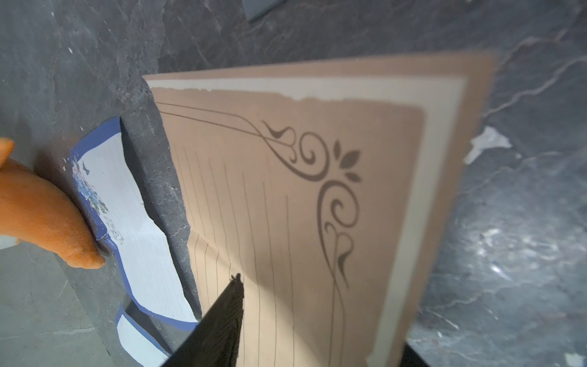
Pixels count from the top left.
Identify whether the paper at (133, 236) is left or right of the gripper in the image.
I'm going with left.
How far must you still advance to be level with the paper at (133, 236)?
3in more.
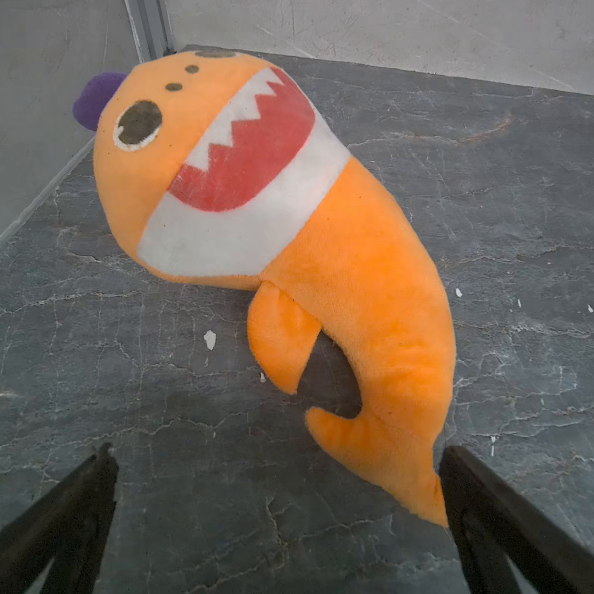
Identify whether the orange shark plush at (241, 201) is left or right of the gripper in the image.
I'm going with left.
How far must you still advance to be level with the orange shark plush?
3in more.
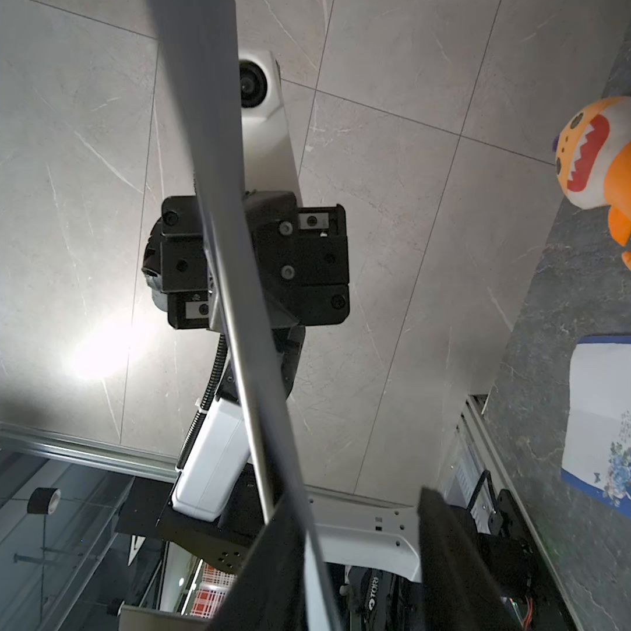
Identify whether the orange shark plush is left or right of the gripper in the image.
I'm going with right.
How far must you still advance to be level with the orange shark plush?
14in more.
